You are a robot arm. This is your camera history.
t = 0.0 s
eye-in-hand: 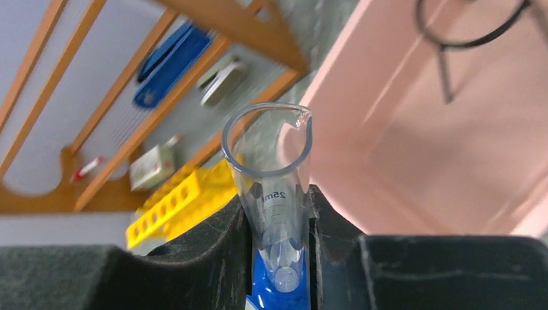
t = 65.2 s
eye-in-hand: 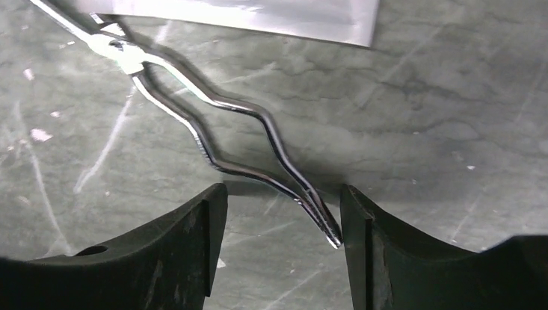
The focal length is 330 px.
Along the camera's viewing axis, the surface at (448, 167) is 5.3 inches out.
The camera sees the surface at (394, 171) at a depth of 5.5 inches.
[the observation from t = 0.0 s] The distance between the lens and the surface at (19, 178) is 24.1 inches.
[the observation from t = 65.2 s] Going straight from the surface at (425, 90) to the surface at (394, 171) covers 1.5 inches.
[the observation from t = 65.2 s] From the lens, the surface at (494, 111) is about 4.7 inches away.
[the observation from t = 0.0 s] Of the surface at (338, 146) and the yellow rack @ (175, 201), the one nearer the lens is the surface at (338, 146).
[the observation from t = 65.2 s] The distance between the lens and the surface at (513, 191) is 5.5 inches.
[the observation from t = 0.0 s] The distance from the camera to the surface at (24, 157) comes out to 25.7 inches.
